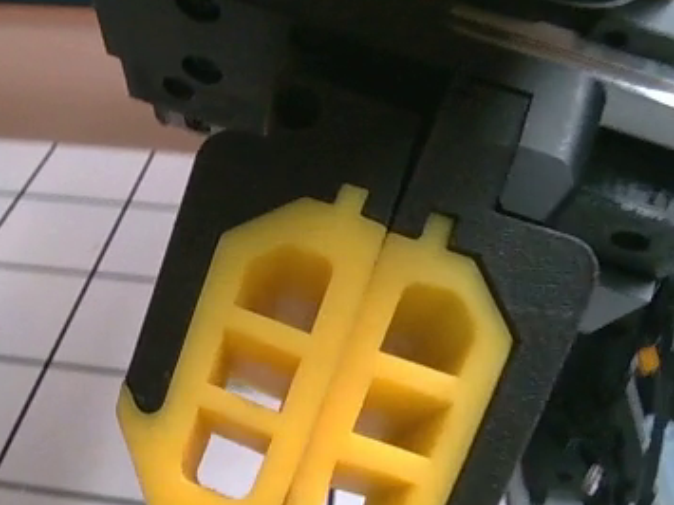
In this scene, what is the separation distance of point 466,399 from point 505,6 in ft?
0.172

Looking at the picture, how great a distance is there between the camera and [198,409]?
9.6 cm

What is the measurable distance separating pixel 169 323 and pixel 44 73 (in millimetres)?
737

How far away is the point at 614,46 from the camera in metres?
0.110

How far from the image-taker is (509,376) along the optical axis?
0.098m

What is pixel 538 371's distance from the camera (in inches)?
3.87

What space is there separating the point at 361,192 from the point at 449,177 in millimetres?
11

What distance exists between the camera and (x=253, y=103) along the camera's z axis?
0.123 meters

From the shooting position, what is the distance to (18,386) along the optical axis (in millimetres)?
470

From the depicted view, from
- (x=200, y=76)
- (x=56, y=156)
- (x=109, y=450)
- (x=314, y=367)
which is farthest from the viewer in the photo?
(x=56, y=156)

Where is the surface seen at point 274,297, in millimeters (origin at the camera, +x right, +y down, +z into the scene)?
(-9, 7, 109)

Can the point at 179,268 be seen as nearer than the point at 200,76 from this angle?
Yes

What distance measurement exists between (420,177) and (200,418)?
0.043m

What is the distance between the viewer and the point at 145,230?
2.037ft

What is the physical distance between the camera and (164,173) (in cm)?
69.2

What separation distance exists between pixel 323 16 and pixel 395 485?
0.204 ft

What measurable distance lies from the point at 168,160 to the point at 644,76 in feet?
2.093

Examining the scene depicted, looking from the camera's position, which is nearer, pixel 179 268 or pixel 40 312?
pixel 179 268

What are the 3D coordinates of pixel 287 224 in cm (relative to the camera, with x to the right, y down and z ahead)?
(-0.7, -0.3, 9.8)

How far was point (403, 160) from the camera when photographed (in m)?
0.101

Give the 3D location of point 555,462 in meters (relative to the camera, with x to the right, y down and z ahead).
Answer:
(0.127, 0.123, 0.449)

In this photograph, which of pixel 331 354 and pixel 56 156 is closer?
pixel 331 354

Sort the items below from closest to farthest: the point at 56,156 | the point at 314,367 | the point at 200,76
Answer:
the point at 314,367 → the point at 200,76 → the point at 56,156
